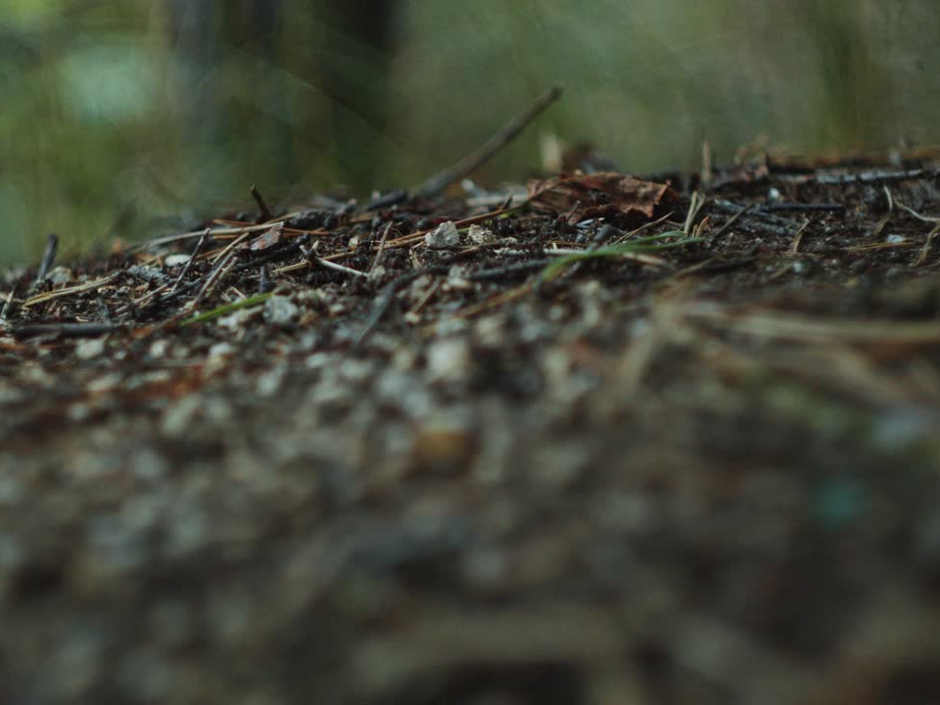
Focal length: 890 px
estimated depth of the green grass blade located at (228, 308): 19.1 cm
nearer of the point at (484, 606) and the brown dry leaf located at (597, 195): The point at (484, 606)
depth of the point at (763, 486): 11.8 cm
the thin stick located at (903, 174) distance to camera: 25.0 cm
3D distance between the brown dry leaf located at (597, 195) and the green grass blade located at (228, 308): 10.6 cm
the dry plant stem located at (399, 241) depth estimate: 23.0 cm
estimated 3D distance, the dry plant stem located at (399, 241) to the thin stick located at (903, 174): 14.4 cm
